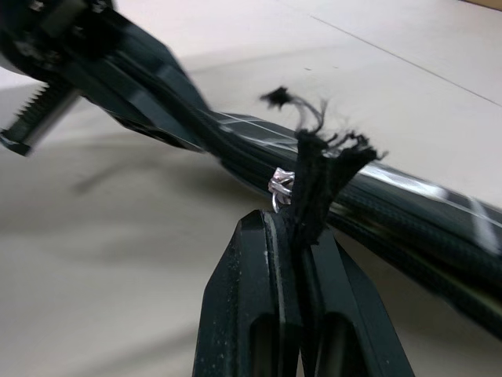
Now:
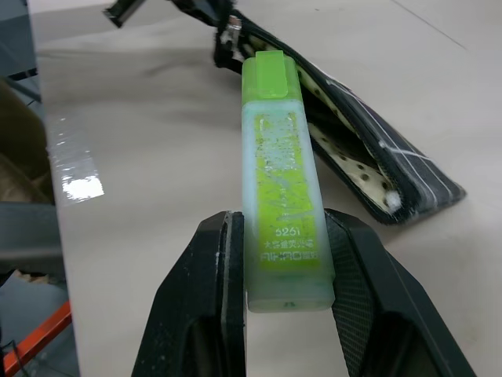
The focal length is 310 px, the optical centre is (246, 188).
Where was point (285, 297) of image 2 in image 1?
moved
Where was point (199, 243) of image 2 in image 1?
on the gripper
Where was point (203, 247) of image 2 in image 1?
on the gripper
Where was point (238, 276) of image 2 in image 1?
on the gripper
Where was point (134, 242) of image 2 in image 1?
out of view
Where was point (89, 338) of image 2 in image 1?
out of view
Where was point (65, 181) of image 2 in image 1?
out of view
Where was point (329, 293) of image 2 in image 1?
on the gripper
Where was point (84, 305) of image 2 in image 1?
out of view
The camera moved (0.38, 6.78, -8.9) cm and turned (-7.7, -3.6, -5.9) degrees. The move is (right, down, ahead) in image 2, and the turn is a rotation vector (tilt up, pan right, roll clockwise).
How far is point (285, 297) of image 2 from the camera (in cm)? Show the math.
In image 1: it moved, so can't triangulate
Depth by eye ≈ 7.8 cm
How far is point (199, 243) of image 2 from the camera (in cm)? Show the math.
In image 1: it moves with the camera, so can't triangulate
Depth by eye ≈ 7.4 cm
